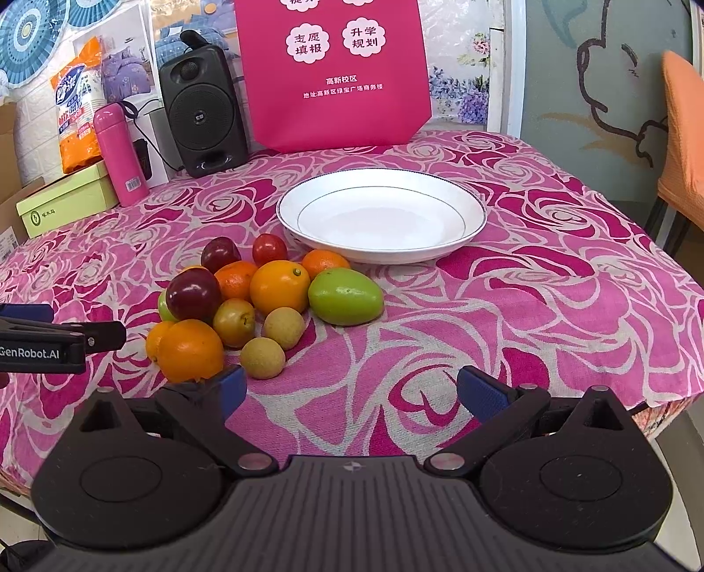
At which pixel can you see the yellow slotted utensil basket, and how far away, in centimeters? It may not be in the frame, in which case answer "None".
None
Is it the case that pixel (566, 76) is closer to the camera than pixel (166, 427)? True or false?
False
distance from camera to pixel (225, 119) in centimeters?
I'd say 43.3 centimetres.
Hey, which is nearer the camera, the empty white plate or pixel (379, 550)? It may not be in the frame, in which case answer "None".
Going with pixel (379, 550).
